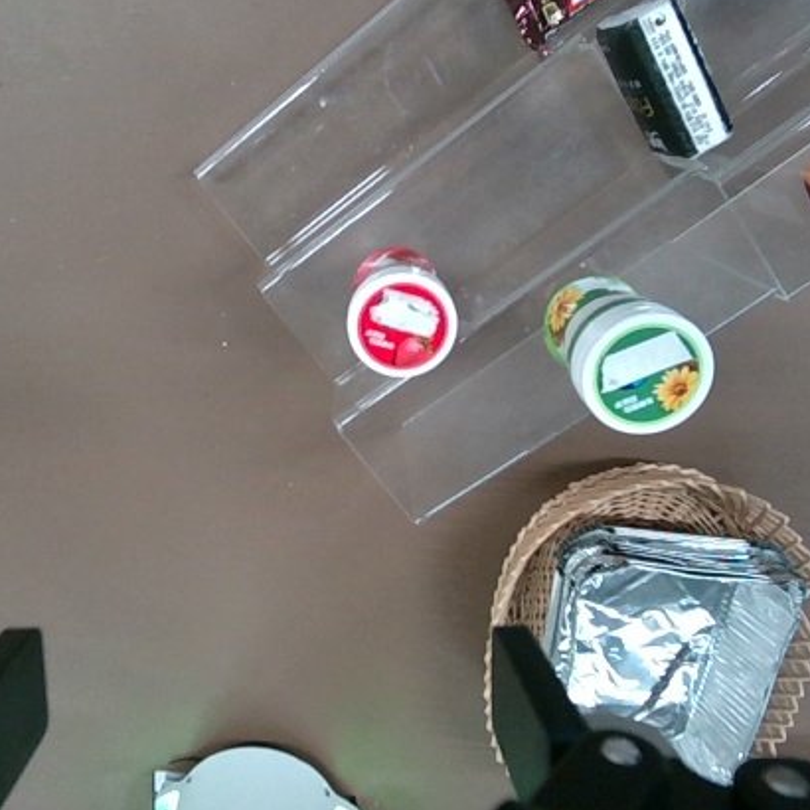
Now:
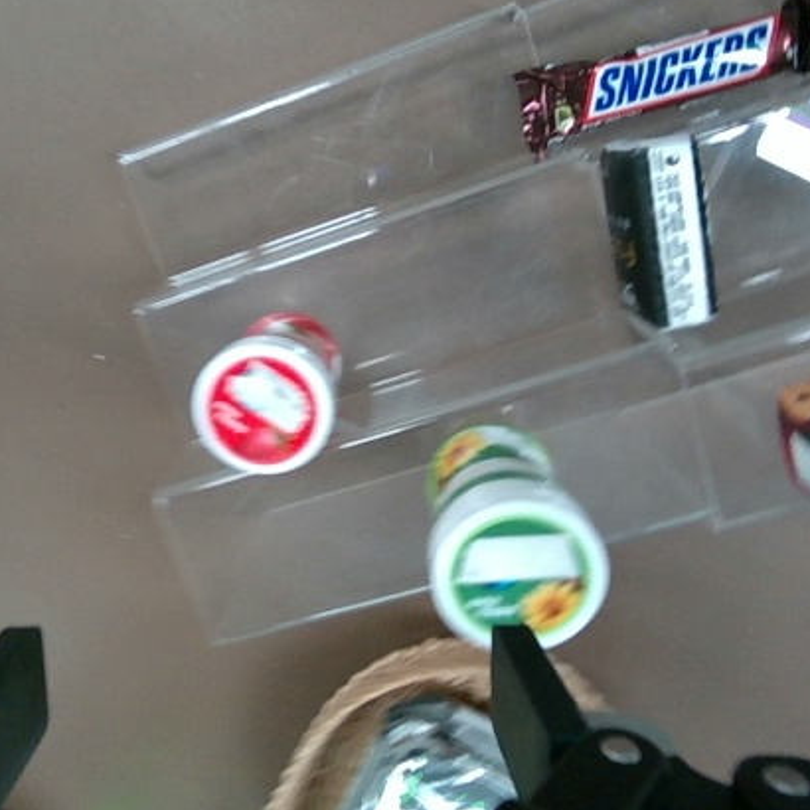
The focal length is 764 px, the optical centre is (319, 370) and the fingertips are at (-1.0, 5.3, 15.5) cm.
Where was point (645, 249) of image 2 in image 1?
[658, 99]
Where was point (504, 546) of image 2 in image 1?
[628, 355]
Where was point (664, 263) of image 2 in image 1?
[678, 104]
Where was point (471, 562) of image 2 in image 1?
[607, 375]
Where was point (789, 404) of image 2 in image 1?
out of view
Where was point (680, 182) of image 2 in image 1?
[672, 36]
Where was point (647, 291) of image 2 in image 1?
[670, 131]
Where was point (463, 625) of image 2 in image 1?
[616, 424]
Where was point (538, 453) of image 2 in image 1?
[625, 286]
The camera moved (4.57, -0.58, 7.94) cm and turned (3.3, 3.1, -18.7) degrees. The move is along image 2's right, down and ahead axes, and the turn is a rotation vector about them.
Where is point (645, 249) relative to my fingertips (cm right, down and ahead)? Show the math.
Same point in image 1: (658, 99)
Lens distortion: small, but the parallax is too slight for a reliable depth
Depth ≈ 30.7 cm
Right of the camera = (x − centre x) × depth / focal length = (645 − 319) × 30.7 / 764 = 13.1 cm
Down from the camera = (y − centre y) × depth / focal length = (249 − 370) × 30.7 / 764 = -4.9 cm
From the fingertips = (right, down, depth) − fingertips = (13.1, -4.9, 30.7) − (-1.0, 5.3, 15.5) = (14.1, -10.2, 15.2) cm
If I closed now, would that point be between the fingertips? no
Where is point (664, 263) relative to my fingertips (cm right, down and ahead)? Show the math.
Same point in image 1: (678, 104)
Lens distortion: small, but the parallax is too slight for a reliable depth
Depth ≈ 30.4 cm
Right of the camera ≈ 13.9 cm
Down from the camera ≈ -4.3 cm
From the fingertips = (right, down, depth) − fingertips = (13.9, -4.3, 30.4) − (-1.0, 5.3, 15.5) = (14.9, -9.6, 14.9) cm
If I closed now, would that point be between the fingertips? no
